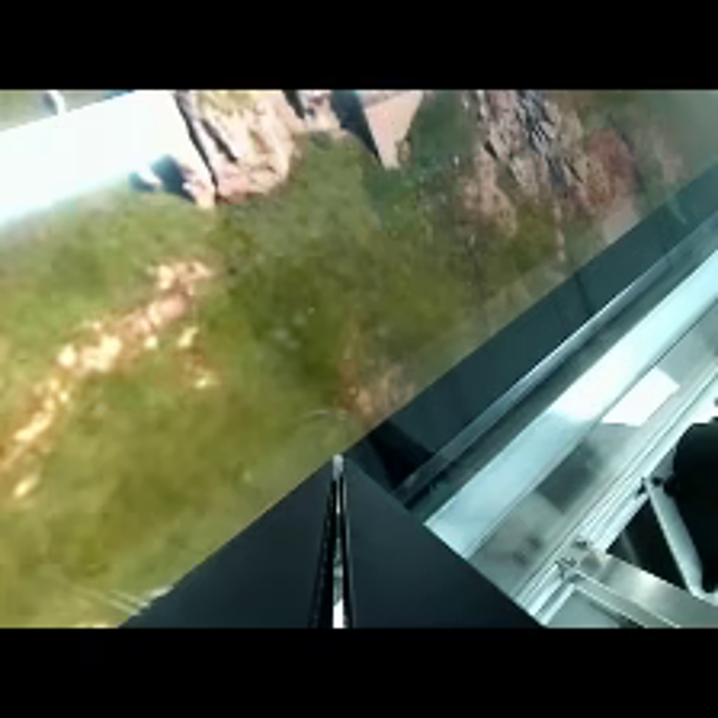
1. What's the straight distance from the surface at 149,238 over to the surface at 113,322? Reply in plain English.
The distance of the surface at 149,238 from the surface at 113,322 is about 4.8cm.
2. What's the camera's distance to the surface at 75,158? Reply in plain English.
The z-distance from the camera to the surface at 75,158 is 38.1cm.
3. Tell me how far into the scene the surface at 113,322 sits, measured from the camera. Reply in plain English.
The depth of the surface at 113,322 is 39.0cm.
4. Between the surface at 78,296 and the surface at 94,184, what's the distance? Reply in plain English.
The vector from the surface at 78,296 to the surface at 94,184 has a length of 5.8cm.
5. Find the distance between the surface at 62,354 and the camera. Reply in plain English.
The depth of the surface at 62,354 is 37.5cm.
